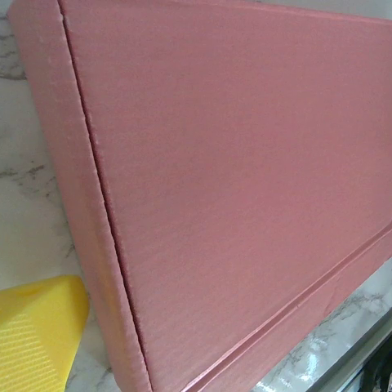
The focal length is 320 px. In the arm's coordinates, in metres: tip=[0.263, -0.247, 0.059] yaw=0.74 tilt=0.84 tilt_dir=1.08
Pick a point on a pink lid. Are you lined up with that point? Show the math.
Pink lid: pixel (237, 179)
Where the gripper would land if lowered straight down: (206, 271)
Error right in the picture ≈ 0.014 m
Error up in the picture ≈ 0.030 m
Picture right, in the arm's axes = (cos(yaw), sin(yaw)) = (cos(0.74), sin(0.74)) = (0.738, 0.674)
Picture up, in the arm's axes = (-sin(yaw), cos(yaw)) = (-0.674, 0.738)
Move = error right × picture right + error up × picture up = 0.014 × (0.738, 0.674) + 0.030 × (-0.674, 0.738) = (-0.010, 0.032) m
New position = tip + move = (0.263, -0.247) + (-0.010, 0.032) = (0.253, -0.215) m
Length of the move = √((-0.010)² + 0.032²) = 0.034 m
Lined up (within 0.02 m)? 0.034 ≥ 0.02, so no
